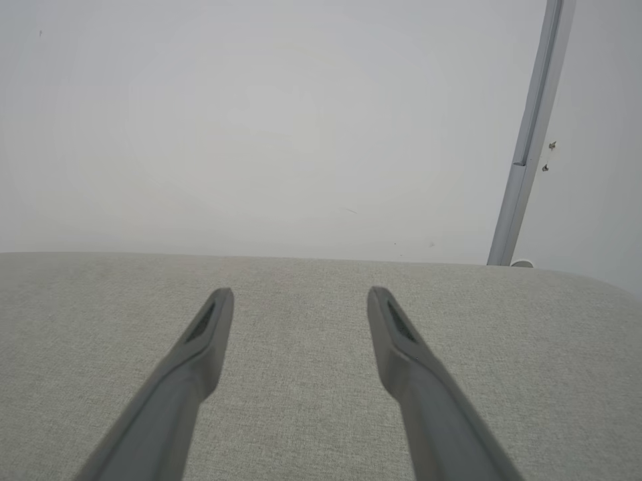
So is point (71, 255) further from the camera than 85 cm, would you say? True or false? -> false
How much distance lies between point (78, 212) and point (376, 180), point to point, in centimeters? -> 60.0 cm
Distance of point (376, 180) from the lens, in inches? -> 22.8 in
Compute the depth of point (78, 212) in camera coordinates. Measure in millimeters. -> 645 mm
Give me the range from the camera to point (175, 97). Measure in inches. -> 21.1 in
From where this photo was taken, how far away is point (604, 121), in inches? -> 22.5 in
